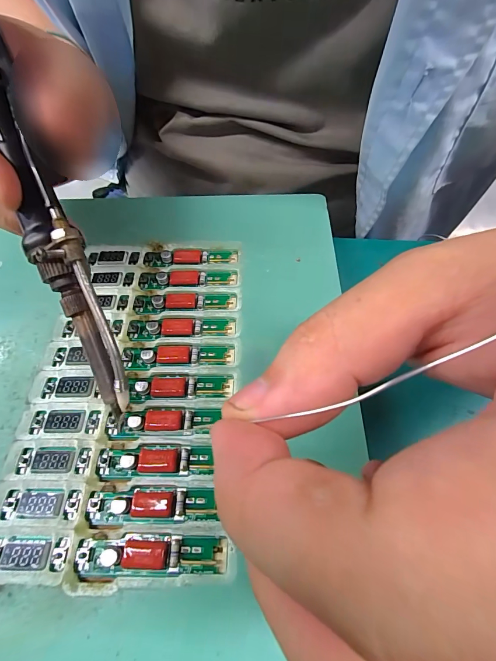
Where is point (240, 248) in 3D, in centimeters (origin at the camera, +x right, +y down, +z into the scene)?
(-0.5, -5.1, 20.3)

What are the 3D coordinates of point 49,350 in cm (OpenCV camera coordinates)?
(-10.2, 1.0, 17.0)

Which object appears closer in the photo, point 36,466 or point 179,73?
point 36,466

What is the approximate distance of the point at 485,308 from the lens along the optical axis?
6.6 cm

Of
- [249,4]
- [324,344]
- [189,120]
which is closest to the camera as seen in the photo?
[324,344]

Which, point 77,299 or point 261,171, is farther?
point 261,171

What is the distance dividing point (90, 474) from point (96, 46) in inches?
9.45

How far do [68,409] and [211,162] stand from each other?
204 mm

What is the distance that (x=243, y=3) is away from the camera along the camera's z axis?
0.548 feet

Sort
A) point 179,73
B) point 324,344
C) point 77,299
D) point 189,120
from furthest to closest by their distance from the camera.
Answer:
point 189,120
point 179,73
point 77,299
point 324,344

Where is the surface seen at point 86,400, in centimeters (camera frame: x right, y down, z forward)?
(-7.6, 3.3, 15.6)

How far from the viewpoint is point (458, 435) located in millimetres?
44

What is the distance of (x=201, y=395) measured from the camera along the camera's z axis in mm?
159

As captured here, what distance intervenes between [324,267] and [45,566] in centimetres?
18.7

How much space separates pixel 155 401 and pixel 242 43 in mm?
203

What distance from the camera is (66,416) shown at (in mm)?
152

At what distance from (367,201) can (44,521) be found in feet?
0.812

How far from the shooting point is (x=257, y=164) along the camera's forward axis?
250mm

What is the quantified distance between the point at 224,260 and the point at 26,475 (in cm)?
14.6

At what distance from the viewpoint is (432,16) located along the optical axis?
13.7cm

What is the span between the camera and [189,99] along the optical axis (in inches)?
9.18

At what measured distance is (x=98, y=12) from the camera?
18.3 centimetres

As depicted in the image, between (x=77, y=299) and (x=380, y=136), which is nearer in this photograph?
(x=77, y=299)
